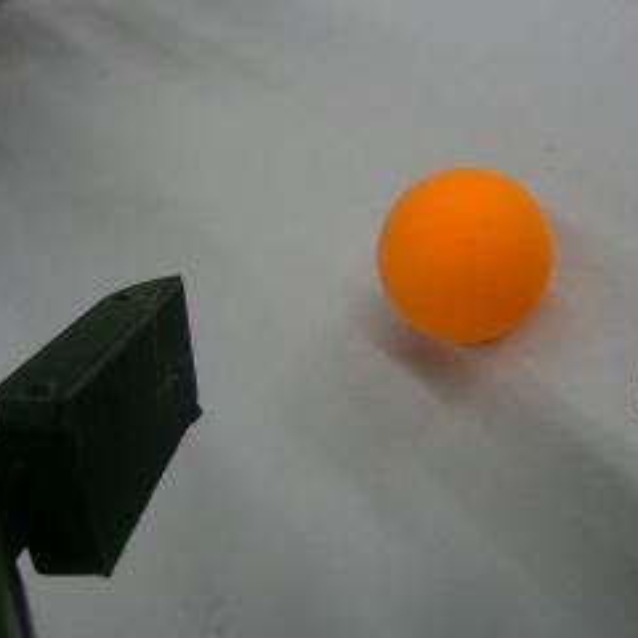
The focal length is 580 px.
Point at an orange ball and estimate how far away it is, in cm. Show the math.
Pixel: (463, 251)
Edge pixels: (378, 255), (551, 255)
Span in pixels = 551 − 378 = 173 px
Real span ≈ 3.8 cm
Depth = focal length × real span / span in pixels = 580 × 3.8 / 173 = 12.7 cm
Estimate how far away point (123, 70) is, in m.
0.253
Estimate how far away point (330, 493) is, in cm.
13.3
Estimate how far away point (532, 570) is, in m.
0.115
